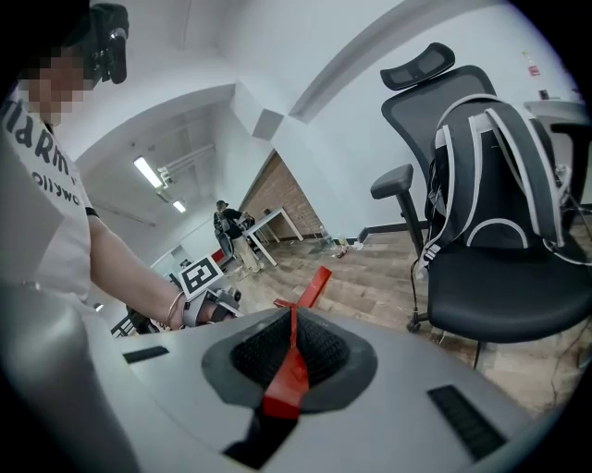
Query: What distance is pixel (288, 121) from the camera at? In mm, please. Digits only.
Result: 1084
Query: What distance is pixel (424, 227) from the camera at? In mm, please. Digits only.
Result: 973
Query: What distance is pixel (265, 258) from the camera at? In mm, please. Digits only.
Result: 3152
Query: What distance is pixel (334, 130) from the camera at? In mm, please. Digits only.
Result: 1028
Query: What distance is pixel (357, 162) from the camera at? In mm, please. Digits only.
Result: 1088
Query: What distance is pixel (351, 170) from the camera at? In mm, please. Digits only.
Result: 1175
